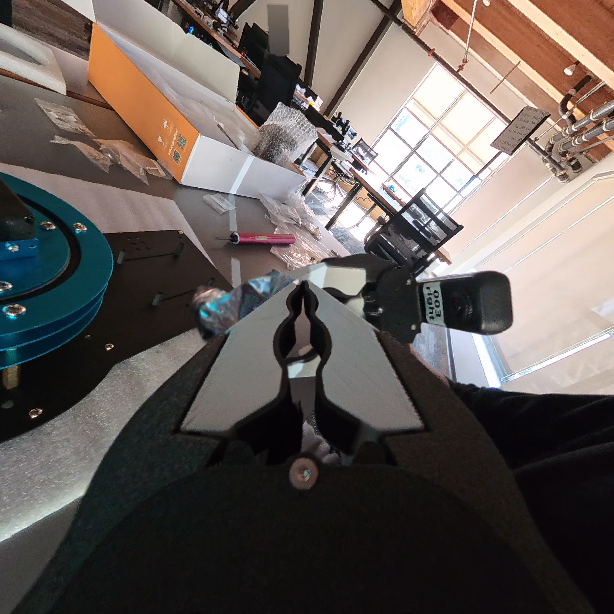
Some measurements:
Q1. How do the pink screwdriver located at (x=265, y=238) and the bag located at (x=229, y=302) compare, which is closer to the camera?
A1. The bag.

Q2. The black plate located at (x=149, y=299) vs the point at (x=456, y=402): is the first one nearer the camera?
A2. No.

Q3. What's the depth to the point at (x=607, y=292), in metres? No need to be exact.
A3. 2.05 metres.

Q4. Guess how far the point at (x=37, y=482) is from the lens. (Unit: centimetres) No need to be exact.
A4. 14 centimetres.

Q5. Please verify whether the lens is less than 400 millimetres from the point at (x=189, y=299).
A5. Yes.

